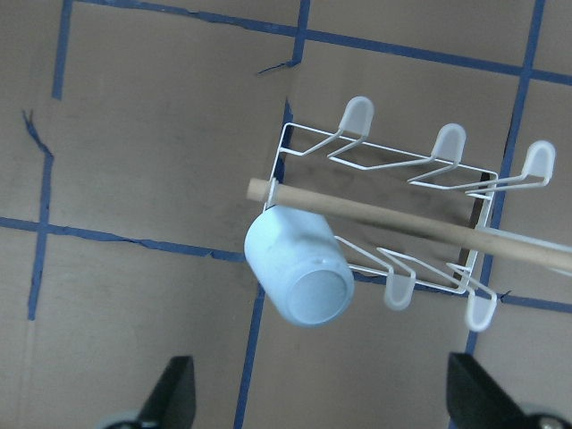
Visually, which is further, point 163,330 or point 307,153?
point 163,330

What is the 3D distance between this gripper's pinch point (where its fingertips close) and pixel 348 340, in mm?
312

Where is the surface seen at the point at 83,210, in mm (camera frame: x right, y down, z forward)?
(-219, -1, 436)

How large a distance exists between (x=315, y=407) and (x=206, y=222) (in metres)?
0.240

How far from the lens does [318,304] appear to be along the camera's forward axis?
0.943ft

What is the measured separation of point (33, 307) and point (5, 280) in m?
0.041

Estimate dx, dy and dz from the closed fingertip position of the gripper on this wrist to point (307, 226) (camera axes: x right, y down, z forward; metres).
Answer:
(0.001, -0.049, 0.151)

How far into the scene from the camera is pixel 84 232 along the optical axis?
0.438 metres

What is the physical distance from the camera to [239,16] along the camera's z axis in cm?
42.1

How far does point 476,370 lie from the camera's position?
12.9 centimetres

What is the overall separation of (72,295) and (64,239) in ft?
0.199

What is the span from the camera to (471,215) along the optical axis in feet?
1.462

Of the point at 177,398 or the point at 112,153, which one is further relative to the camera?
the point at 112,153

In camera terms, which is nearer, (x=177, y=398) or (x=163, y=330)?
(x=177, y=398)

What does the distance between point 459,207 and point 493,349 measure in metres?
0.164

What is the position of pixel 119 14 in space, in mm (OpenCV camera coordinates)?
(-174, -200, 418)

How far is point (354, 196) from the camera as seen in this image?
441 mm

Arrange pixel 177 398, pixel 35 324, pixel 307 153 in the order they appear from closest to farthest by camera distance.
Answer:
pixel 177 398, pixel 307 153, pixel 35 324

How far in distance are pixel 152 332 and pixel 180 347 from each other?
3.5cm

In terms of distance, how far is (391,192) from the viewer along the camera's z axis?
441 mm

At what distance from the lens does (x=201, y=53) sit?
0.423 metres

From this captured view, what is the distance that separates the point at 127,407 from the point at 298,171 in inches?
12.75

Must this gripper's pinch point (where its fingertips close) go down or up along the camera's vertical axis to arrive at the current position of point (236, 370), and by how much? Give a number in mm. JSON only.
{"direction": "down", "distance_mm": 116}

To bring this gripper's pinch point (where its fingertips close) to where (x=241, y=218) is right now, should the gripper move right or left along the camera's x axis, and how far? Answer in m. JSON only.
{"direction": "left", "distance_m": 0.064}

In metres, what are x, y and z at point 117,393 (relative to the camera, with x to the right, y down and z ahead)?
(-0.193, 0.202, 0.457)

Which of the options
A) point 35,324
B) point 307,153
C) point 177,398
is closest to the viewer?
point 177,398

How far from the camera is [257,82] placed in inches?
16.82
